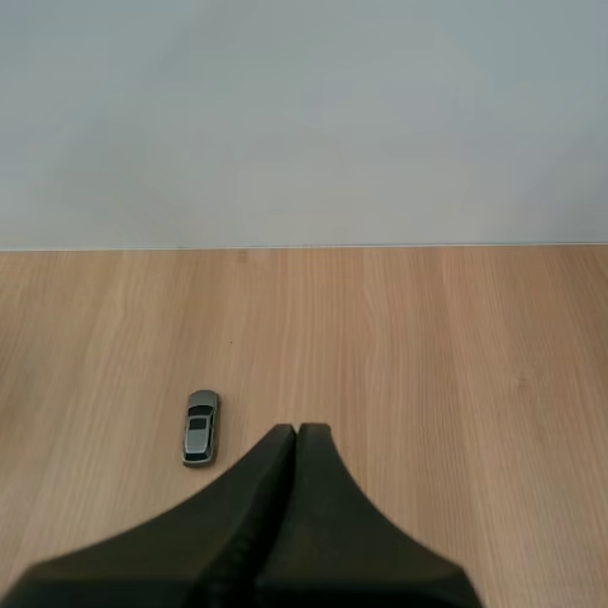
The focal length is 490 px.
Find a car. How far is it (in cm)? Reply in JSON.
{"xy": [204, 402], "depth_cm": 42.1}
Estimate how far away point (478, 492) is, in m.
0.39
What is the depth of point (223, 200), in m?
0.48
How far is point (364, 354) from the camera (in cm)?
46.4
